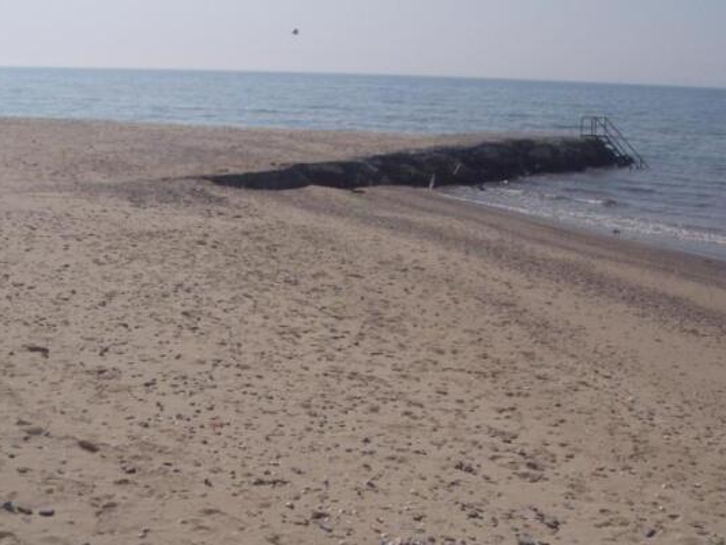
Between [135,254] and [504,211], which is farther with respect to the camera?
[504,211]

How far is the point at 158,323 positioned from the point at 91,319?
656 millimetres

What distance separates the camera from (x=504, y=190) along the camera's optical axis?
91.2 ft

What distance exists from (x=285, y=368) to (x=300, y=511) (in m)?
2.67

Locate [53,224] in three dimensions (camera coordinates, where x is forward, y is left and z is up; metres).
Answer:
(12.47, 4.55, 0.71)

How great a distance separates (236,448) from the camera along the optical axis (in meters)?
6.13

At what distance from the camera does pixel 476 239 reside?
16.5 metres

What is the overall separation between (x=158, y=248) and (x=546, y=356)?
221 inches

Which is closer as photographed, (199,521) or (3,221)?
(199,521)

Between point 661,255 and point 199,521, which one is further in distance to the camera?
point 661,255

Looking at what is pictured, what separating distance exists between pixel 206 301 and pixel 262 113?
56085 mm

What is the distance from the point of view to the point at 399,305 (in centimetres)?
1054

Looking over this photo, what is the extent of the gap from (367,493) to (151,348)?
3.14 meters

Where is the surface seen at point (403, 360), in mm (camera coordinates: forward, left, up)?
(8541, -415, -892)

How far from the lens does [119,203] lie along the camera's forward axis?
15.0m

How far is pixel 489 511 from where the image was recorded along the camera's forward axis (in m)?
5.58

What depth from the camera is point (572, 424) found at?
7.40 meters

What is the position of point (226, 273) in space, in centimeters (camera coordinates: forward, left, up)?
(1094, 176, -1)

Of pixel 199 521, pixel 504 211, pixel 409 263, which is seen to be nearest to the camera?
pixel 199 521

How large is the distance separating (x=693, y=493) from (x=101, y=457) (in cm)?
432

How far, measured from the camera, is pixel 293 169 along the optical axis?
22038mm

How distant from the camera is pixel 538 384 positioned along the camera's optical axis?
8.34 m

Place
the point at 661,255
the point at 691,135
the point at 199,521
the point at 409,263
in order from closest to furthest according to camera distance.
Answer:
the point at 199,521
the point at 409,263
the point at 661,255
the point at 691,135
